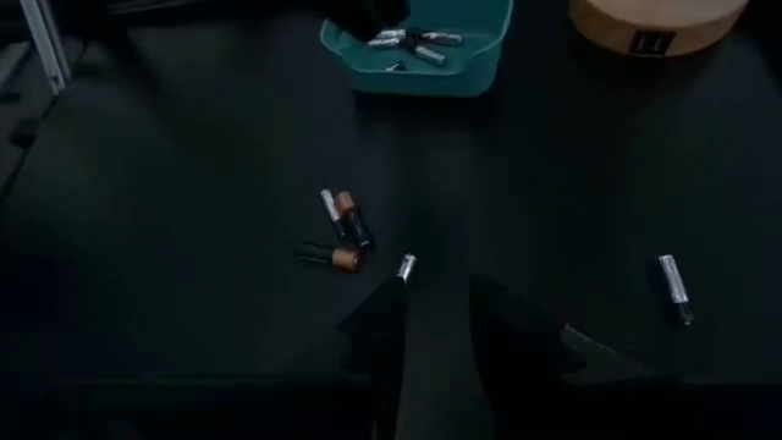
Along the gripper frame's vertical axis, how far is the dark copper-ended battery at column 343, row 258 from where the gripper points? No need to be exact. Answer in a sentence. In the gripper's frame, the vertical correction needed to align with the dark copper-ended battery at column 343, row 258 is 7 cm down.
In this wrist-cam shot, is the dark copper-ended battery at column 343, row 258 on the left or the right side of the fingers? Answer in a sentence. From the hand's current position, the dark copper-ended battery at column 343, row 258 is to the left.
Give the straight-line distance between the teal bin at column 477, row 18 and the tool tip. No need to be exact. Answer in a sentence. Measured from the fingertips, the teal bin is 33 cm away.
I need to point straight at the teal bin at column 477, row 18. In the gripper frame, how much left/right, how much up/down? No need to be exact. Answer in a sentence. To center the teal bin at column 477, row 18 on the tool axis, the gripper moves 6 cm right and 10 cm up.
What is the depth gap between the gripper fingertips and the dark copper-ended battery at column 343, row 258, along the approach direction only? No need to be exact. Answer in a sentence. The along-axis distance from the fingertips to the dark copper-ended battery at column 343, row 258 works out to 17 cm.
